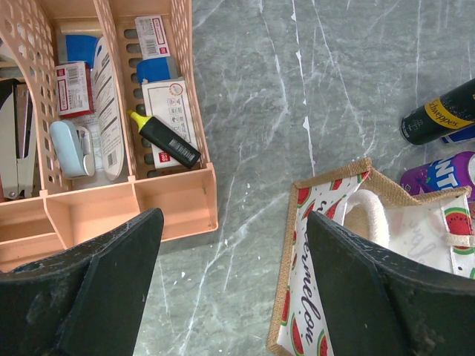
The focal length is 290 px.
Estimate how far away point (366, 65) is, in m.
0.494
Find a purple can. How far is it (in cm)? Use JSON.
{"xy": [445, 174], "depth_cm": 37.1}
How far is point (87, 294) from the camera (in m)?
0.076
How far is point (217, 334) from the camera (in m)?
0.354
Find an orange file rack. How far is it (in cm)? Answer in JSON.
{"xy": [185, 196], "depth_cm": 37.9}
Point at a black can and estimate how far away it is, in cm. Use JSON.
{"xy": [438, 115], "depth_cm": 40.4}
